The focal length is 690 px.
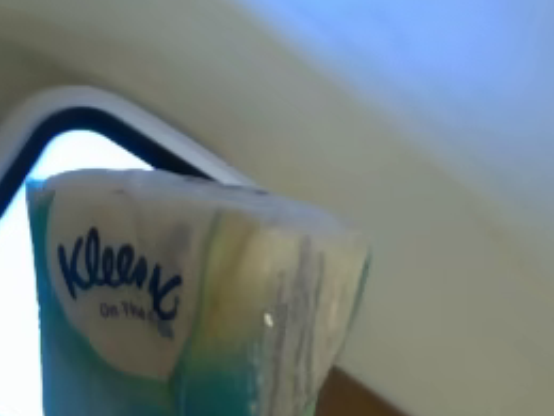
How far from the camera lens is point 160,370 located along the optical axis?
8.7 centimetres

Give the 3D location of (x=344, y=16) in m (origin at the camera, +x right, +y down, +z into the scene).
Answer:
(0.018, -0.052, 0.194)

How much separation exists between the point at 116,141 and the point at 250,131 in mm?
59

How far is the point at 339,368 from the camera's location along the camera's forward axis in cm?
30.0

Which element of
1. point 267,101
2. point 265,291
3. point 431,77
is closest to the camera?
point 265,291

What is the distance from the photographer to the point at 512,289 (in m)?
0.245

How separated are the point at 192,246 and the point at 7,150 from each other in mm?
107

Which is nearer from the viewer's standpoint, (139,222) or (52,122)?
(139,222)

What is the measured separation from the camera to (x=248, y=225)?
0.261 ft

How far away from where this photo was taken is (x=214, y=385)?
0.080m

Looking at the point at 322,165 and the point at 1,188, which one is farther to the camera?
the point at 322,165

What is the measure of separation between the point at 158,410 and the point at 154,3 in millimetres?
151

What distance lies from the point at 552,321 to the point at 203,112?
0.466 ft

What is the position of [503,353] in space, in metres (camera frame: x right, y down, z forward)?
(0.086, 0.055, 0.268)

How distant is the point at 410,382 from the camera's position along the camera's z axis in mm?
298

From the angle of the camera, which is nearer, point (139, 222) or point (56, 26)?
point (139, 222)

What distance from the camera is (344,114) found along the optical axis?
0.216 meters

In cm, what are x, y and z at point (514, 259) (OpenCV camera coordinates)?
(7.8, 1.7, 23.6)

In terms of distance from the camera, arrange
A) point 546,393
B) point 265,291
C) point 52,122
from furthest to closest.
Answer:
1. point 546,393
2. point 52,122
3. point 265,291

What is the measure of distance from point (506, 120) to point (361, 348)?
0.127 meters

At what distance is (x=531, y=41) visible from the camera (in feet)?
0.605

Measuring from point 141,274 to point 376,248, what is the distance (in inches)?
6.77

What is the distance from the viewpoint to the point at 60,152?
0.573 ft
